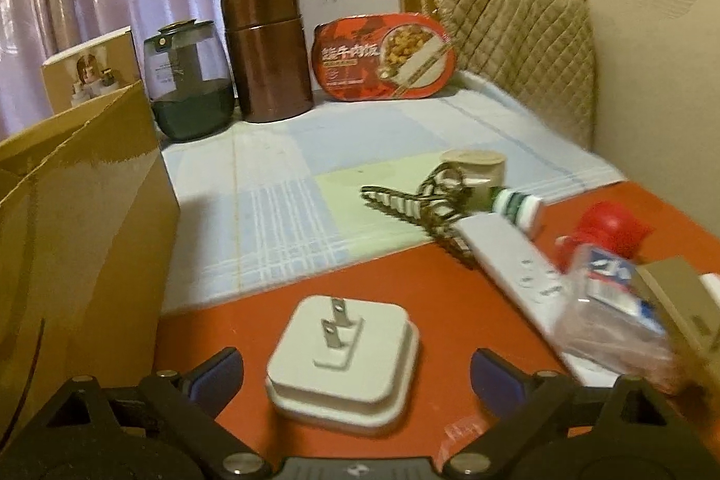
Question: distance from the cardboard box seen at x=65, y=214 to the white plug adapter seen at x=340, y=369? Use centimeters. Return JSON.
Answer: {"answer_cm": 13.7}

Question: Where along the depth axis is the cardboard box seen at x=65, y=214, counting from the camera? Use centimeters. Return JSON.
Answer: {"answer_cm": 13.0}

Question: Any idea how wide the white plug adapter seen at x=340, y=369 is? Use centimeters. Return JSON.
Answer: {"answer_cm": 6.2}

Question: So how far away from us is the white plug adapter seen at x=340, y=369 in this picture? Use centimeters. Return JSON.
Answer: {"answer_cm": 15.7}

